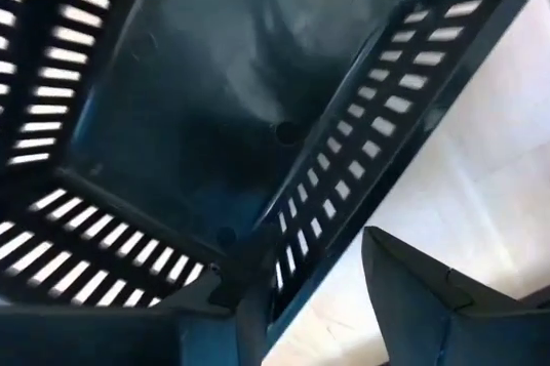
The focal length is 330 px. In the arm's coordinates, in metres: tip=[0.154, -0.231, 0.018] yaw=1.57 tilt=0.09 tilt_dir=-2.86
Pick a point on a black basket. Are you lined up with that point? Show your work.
Black basket: at (49, 215)
Spot straight below the gripper: (325, 242)
Error right in the picture ≈ -0.101 m
Error up in the picture ≈ 0.004 m
Picture right, in the arm's axes = (cos(yaw), sin(yaw)) = (cos(1.57), sin(1.57)) = (0.001, 1.000)
Picture up, in the arm's axes = (-sin(yaw), cos(yaw)) = (-1.000, 0.001)
Move = error right * picture right + error up * picture up = -0.101 * (0.001, 1.000) + 0.004 * (-1.000, 0.001) = (-0.004, -0.101) m
Target = tip + move = (0.154, -0.231) + (-0.004, -0.101) = (0.150, -0.332) m
Length of the move = sqrt((-0.004)^2 + (-0.101)^2) = 0.101 m
Lined up (within 0.02 m)? 0.101 >= 0.02, so no
